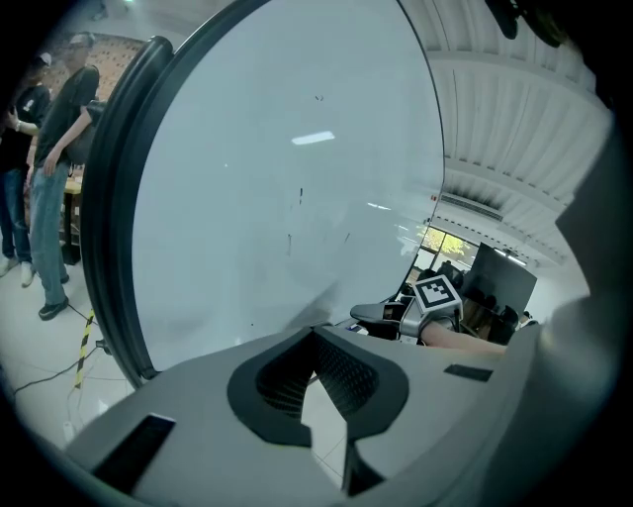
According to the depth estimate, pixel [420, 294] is 8 in from the camera.
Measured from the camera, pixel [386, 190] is 11 in away.
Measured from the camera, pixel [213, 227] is 4 in away.
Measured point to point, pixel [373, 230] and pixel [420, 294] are 6 in apart.
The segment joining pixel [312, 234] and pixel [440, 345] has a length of 10 in.
